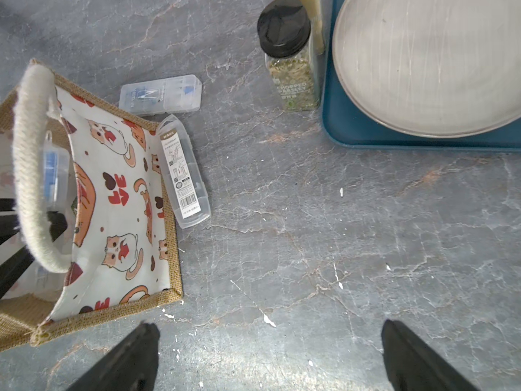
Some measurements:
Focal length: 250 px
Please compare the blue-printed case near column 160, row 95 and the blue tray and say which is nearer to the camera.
the blue tray
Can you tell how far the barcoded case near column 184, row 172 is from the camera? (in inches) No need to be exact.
approx. 12 in
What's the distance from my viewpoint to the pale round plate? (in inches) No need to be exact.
approx. 10 in
